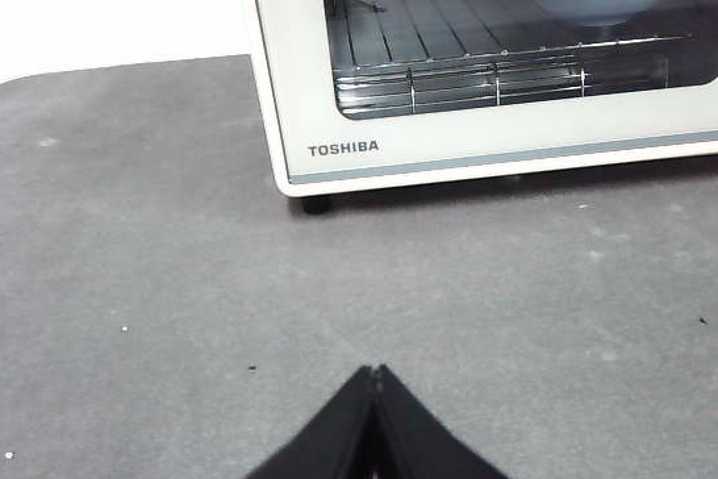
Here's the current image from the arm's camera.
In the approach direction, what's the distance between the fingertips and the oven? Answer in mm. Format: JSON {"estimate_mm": 228}
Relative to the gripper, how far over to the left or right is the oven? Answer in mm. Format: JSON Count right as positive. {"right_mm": 21}
